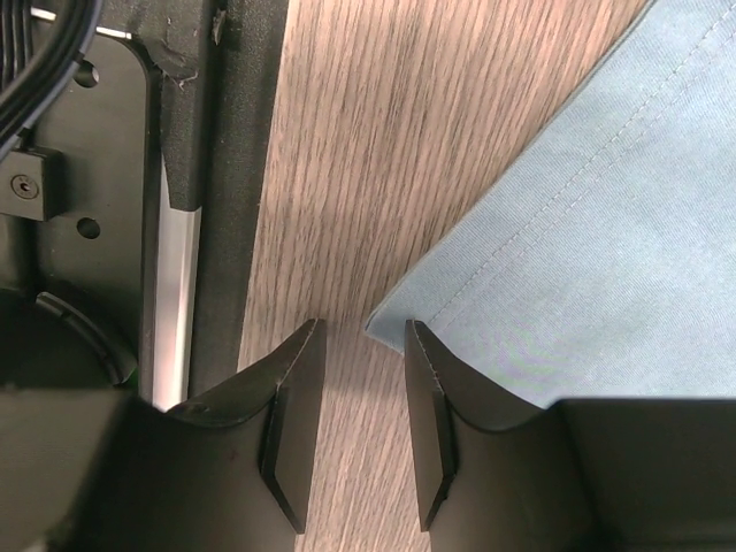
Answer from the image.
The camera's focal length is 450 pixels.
pixel column 389, row 343 depth (from camera): 6.2 inches.
less depth (pixel column 257, row 281 vs pixel column 504, row 39): Pixel column 504, row 39.
pixel column 40, row 368 depth (from camera): 4.4 inches.
pixel column 89, row 368 camera range: 5.0 inches.
pixel column 445, row 133 depth estimate: 5.1 inches.
viewer distance to pixel column 373, row 131: 5.0 inches.
